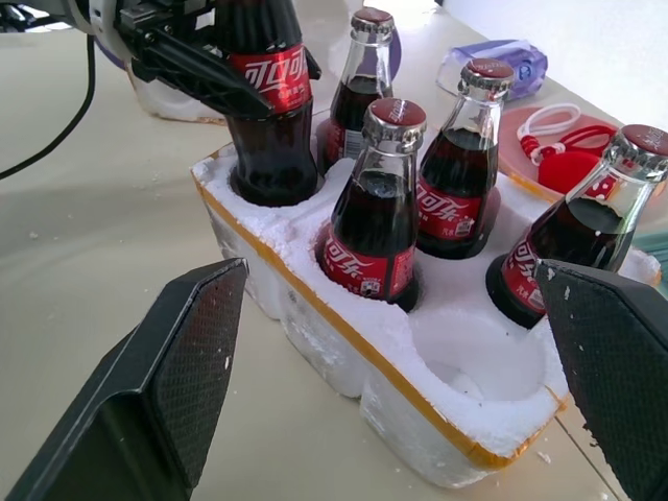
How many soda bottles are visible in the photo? There are five soda bottles.
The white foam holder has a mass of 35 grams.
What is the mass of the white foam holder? The white foam holder has a mass of 35 grams.
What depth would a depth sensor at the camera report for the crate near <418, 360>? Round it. roughly 8 inches
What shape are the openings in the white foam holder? Round
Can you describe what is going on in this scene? Glass bottles of dark soda with red labels stand in a white foam holder on a pale tabletop. A black robotic gripper at the top left is at one of the bottles, while two dark gripper fingers frame the bottom of the view. A pinkish dish holding red and white cord and a purple packet sit in the background.
